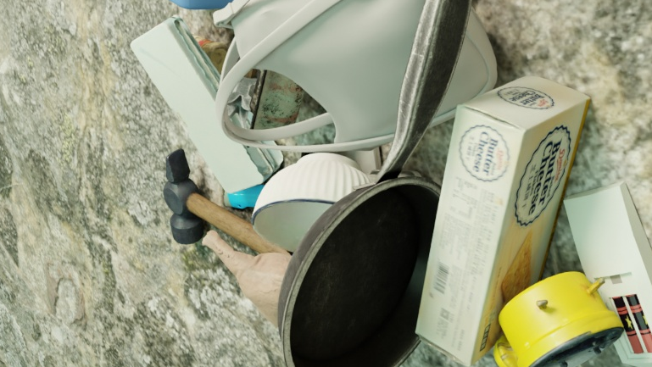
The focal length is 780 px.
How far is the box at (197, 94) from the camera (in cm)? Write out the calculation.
Edges: (151, 28), (261, 185)
True span ≈ 20.5 cm
Apparent span = √((261 - 151)² + (185 - 28)²) = 192 px
Distance from the camera = focal length × true span / apparent span = 780 × 20.5 / 192 = 83.3 cm
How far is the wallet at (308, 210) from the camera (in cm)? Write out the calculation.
Edges: (294, 163), (297, 249)
True span ≈ 8.5 cm
Apparent span = √((297 - 294)² + (249 - 163)²) = 86 px
Distance from the camera = focal length × true span / apparent span = 780 × 8.5 / 86 = 77.1 cm
